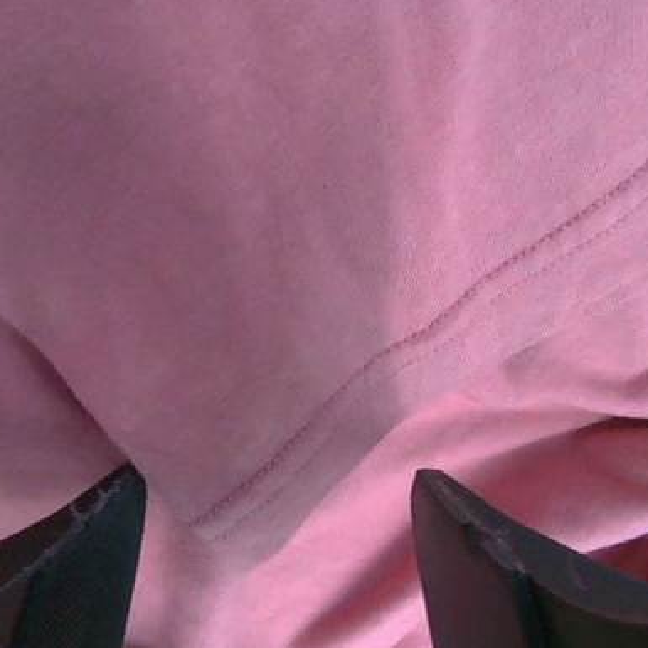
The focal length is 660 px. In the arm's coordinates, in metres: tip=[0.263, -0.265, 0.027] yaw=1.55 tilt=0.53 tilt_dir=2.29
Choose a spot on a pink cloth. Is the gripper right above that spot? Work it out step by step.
Pink cloth: pixel (286, 249)
Where the gripper would land: (259, 442)
Offset right in the image ~ 0.003 m
Offset up in the image ~ 0.051 m
Image right, in the arm's axes = (cos(yaw), sin(yaw)) = (cos(1.55), sin(1.55)) = (0.021, 1.000)
Image up, in the arm's axes = (-sin(yaw), cos(yaw)) = (-1.000, 0.021)
Move = offset right * image right + offset up * image up = 0.003 * (0.021, 1.000) + 0.051 * (-1.000, 0.021) = (-0.051, 0.004) m
Goal = tip + move = (0.263, -0.265) + (-0.051, 0.004) = (0.212, -0.261) m
Distance to move = sqrt((-0.051)**2 + 0.004**2) = 0.051 m
Lined up (within 0.02 m)? 0.051 >= 0.02, so no
